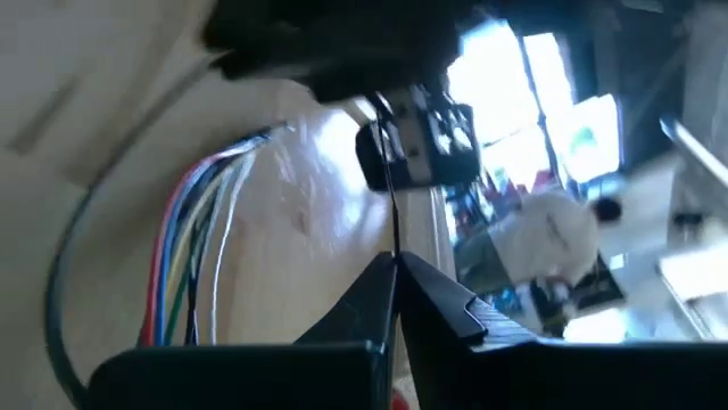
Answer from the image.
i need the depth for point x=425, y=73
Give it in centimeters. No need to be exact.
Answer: 13
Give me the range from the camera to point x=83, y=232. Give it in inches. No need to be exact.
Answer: 5
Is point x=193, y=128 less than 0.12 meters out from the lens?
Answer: No.
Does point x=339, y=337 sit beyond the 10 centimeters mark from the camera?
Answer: No.
